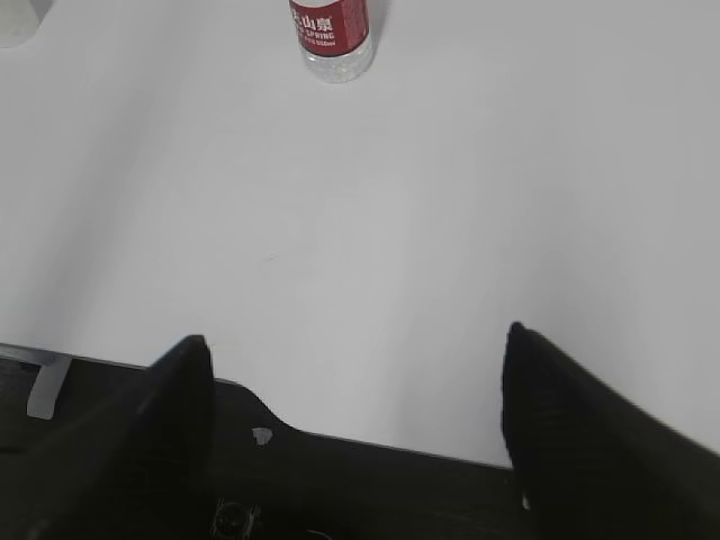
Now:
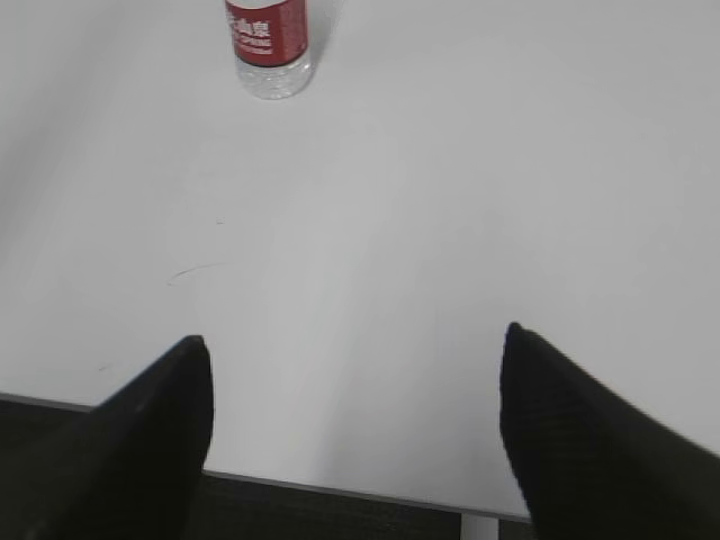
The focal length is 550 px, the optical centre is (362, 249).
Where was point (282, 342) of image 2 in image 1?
[353, 322]
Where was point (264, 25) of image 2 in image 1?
[327, 20]
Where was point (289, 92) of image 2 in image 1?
[352, 75]
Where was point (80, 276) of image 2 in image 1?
[179, 262]
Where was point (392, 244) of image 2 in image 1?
[450, 230]
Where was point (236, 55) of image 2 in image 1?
[302, 46]
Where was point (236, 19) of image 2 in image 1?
[301, 16]
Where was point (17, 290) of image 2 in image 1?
[129, 275]
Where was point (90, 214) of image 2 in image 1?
[182, 204]
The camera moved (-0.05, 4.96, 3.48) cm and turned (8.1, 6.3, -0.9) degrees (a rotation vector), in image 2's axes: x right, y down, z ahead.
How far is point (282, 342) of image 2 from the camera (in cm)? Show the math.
Same point in image 1: (353, 322)
Lens distortion: small
Corrected for the turn = (353, 322) rotated by (-8.1, -6.3, 0.9) degrees = (289, 404)
Disparity in y = 404 − 342 = 62 px
Pixels from centre = 404 − 249 = 155 px
Depth = (focal length × move down − pixels from centre × move ahead) ÷ disparity = (550 × 4.96 − 155 × 3.48) ÷ 62 = (2728 − 539.4) ÷ 62 = 2188.6 ÷ 62 = 35.3 cm
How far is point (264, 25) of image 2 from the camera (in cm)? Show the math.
Same point in image 1: (327, 20)
Lens distortion: small
Corrected for the turn = (327, 20) rotated by (-8.1, -6.3, 0.9) degrees = (272, 104)
Disparity in y = 104 − 25 = 79 px
Pixels from centre = 104 − 249 = -145 px
Depth = (focal length × move down − pixels from centre × move ahead) ÷ disparity = (550 × 4.96 − (-145) × 3.48) ÷ 79 = (2728 − (-504.6)) ÷ 79 = 3232.6 ÷ 79 = 40.9 cm
